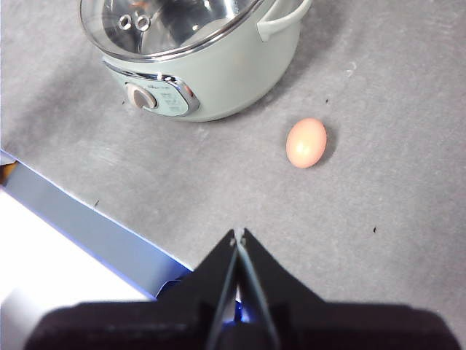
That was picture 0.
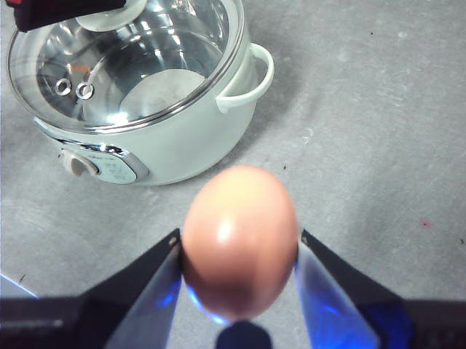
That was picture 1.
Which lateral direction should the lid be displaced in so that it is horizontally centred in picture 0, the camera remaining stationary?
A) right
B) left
A) right
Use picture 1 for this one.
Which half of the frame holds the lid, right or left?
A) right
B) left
B) left
